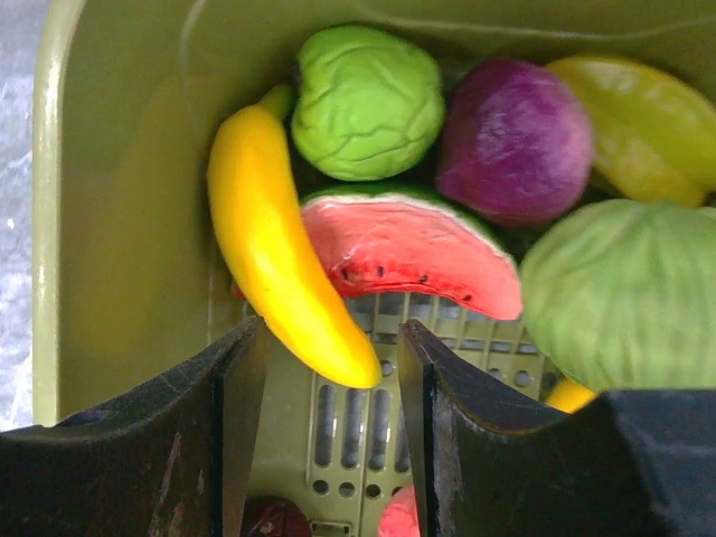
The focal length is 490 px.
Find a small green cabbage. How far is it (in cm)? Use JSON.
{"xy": [371, 106], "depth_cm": 19.2}
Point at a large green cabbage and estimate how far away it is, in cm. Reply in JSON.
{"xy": [659, 312], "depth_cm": 17.1}
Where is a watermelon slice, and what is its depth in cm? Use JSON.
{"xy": [398, 241], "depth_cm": 22.6}
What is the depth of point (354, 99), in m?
0.192
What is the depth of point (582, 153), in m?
0.191
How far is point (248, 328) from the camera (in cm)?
13.0
